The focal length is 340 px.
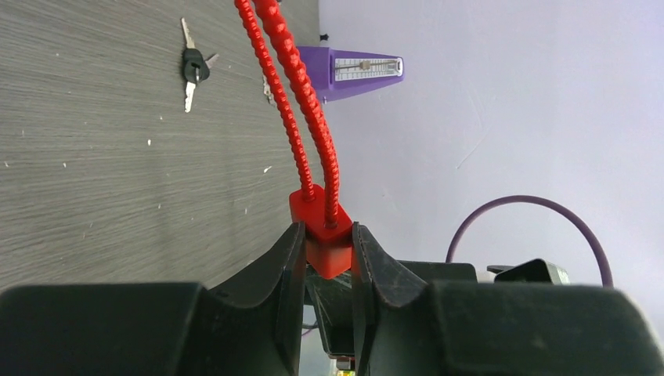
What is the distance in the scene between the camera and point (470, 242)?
800mm

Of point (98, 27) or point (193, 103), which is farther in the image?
point (193, 103)

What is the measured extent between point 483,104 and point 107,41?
70.5 centimetres

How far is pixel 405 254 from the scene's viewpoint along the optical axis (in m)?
0.842

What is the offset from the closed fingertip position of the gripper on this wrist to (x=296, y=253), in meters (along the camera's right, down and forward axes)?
(-0.008, 0.003, -0.039)

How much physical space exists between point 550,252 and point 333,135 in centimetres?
57.1

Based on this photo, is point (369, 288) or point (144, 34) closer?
point (369, 288)

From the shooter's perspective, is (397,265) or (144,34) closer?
(397,265)

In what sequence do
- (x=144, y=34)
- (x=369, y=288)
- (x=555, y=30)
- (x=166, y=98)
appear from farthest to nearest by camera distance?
(x=555, y=30), (x=166, y=98), (x=144, y=34), (x=369, y=288)

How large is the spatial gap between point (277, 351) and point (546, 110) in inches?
32.26

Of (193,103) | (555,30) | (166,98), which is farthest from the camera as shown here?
(555,30)

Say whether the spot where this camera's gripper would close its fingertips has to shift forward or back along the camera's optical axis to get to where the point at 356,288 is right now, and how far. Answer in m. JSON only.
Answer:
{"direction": "back", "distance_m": 0.040}

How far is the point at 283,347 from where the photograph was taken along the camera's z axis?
0.277 ft

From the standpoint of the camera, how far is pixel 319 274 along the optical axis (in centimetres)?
15.4

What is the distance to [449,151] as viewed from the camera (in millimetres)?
779

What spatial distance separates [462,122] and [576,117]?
22.8 cm

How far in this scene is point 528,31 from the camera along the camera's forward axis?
70.2cm

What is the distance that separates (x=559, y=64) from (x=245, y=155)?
2.194 feet

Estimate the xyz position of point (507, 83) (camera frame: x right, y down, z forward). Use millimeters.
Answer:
(381, -228, 728)

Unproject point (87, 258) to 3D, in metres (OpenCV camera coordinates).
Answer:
(-0.190, 0.054, 0.260)

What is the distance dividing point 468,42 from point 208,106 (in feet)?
1.967

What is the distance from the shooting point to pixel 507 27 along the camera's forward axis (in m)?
0.711

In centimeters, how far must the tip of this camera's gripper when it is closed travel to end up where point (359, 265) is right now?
5.0

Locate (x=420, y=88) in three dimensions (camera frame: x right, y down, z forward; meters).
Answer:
(0.203, -0.231, 0.774)

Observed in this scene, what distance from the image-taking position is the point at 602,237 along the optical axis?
2.384ft

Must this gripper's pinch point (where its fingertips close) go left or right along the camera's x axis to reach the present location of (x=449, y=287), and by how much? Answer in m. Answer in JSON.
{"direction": "right", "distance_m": 0.016}

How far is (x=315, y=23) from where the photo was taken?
0.758 meters
